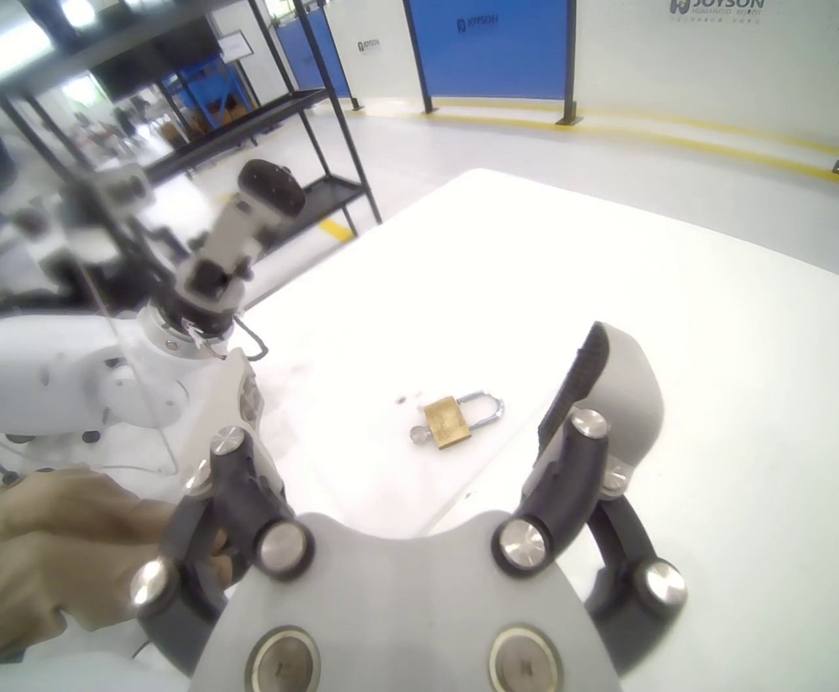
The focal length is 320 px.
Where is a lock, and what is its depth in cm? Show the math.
Position in the image: (447, 426)
Edges: (410, 437), (499, 399)
Apparent span = sqrt((499 - 410)^2 + (437 - 399)^2) = 97 px
Physical span: about 9.7 cm
Distance from the camera = focal length * physical span / apparent span = 320 * 9.7 / 97 = 32.0 cm
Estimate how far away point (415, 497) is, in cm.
27.8
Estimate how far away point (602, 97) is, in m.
1.876
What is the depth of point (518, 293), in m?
0.402
